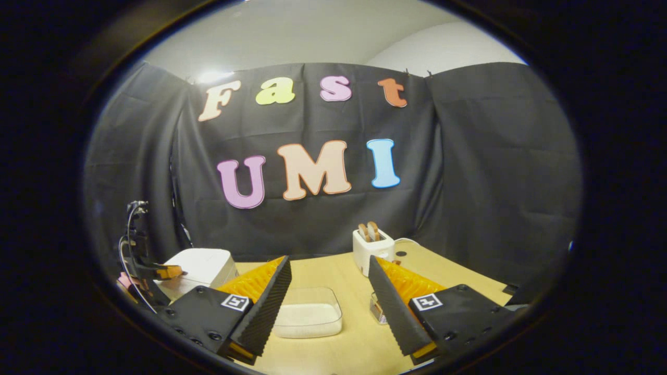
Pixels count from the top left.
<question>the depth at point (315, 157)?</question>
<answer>85cm</answer>
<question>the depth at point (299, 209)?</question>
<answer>86cm</answer>
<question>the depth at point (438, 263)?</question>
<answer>55cm</answer>
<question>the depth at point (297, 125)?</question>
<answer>82cm</answer>
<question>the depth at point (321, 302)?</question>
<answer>41cm</answer>
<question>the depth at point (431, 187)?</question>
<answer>92cm</answer>
